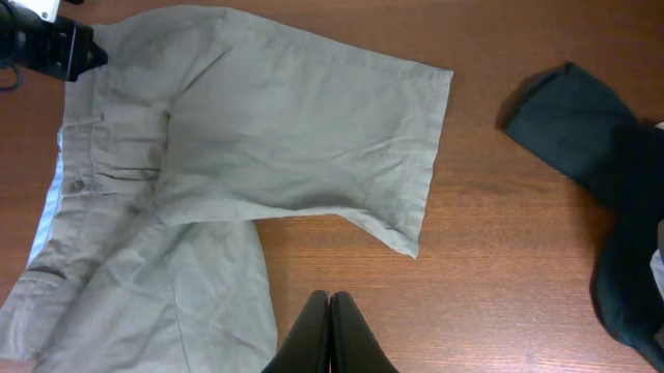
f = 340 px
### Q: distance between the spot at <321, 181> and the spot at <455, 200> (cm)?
16.0 cm

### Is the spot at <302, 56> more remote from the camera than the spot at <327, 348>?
Yes

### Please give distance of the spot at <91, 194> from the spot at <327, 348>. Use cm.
45.9 cm

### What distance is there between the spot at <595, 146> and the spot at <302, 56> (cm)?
37.0 cm

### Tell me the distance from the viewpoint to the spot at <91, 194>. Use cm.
42.1 cm

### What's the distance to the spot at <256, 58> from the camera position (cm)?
45.7 cm

